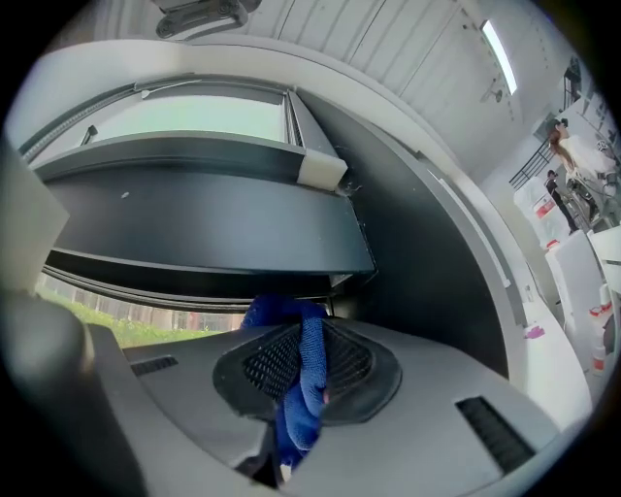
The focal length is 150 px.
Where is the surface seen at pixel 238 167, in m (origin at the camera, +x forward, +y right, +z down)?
(0.085, -0.048, -0.052)

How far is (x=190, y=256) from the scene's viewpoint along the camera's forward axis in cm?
5.0

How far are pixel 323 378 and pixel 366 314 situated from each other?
0.197ft

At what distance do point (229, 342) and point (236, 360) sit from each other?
0.052ft

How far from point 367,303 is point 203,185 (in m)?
0.124

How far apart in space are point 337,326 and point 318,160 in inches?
4.51

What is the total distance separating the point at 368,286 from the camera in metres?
0.088

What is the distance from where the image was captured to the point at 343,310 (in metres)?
0.110

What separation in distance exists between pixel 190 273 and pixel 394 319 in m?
0.138

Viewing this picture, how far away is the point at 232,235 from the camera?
61 millimetres

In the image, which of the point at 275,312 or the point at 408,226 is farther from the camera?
the point at 275,312

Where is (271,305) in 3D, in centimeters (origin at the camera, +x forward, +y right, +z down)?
(10.0, -2.8, 4.4)

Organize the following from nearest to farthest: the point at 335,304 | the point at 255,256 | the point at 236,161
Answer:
the point at 255,256 < the point at 236,161 < the point at 335,304

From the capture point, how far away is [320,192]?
0.334ft

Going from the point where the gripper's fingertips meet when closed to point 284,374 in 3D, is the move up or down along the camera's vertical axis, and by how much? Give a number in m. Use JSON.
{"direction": "down", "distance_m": 0.037}

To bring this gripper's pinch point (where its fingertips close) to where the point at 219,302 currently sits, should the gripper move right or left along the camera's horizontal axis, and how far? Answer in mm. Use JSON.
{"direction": "left", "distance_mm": 63}

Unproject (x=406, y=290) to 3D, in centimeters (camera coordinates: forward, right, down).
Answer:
(6.5, 4.9, 2.3)

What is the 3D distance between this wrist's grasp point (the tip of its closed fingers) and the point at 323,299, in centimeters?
2.9

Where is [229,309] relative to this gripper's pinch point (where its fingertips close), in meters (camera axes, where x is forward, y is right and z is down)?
(0.003, -0.061, 0.002)

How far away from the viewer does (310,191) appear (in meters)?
0.098

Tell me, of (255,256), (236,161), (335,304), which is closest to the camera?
(255,256)

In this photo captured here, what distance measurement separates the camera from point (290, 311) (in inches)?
4.00

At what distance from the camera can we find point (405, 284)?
0.217 ft

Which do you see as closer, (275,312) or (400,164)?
(400,164)

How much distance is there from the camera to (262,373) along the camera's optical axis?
2.49 inches

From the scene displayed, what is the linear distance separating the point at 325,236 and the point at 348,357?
7.5 centimetres
